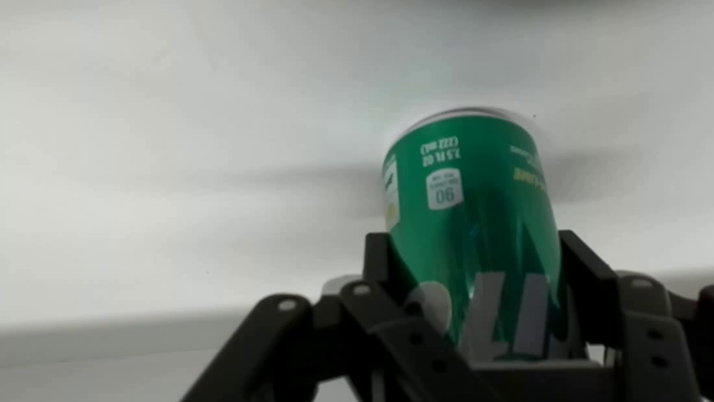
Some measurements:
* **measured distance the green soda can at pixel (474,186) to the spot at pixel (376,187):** 7 centimeters
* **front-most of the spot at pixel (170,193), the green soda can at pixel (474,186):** the green soda can at pixel (474,186)
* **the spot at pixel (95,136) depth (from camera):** 16 centimeters
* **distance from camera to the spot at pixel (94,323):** 30 centimeters
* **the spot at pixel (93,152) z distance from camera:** 17 centimeters
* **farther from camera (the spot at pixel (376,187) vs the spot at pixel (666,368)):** the spot at pixel (376,187)
